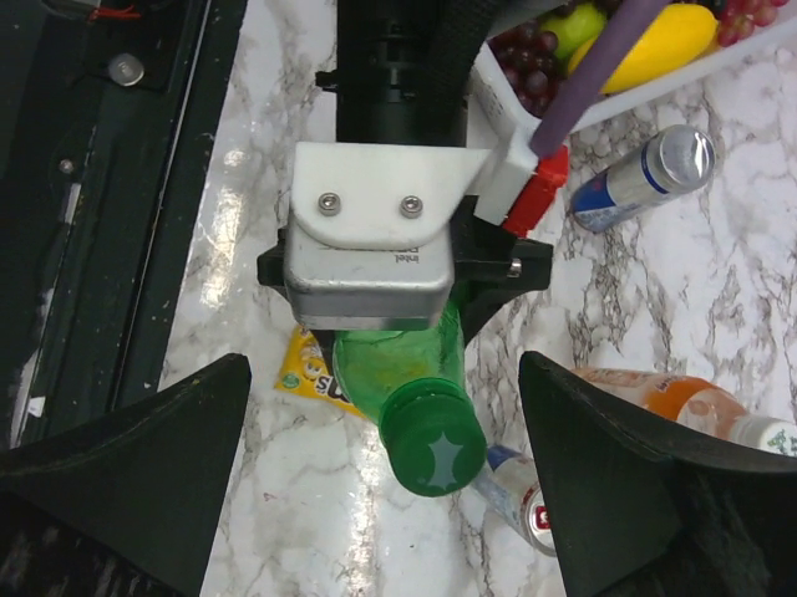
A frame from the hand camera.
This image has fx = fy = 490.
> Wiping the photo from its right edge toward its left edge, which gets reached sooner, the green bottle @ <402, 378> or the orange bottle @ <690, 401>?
the orange bottle
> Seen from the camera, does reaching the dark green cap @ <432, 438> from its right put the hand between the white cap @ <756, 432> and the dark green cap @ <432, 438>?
yes
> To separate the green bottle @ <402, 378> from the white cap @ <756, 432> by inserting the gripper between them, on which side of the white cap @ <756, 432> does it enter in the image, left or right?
left
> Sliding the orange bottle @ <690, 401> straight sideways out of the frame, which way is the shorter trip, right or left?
right
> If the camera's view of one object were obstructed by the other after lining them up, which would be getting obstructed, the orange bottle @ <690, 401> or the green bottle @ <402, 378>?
the orange bottle
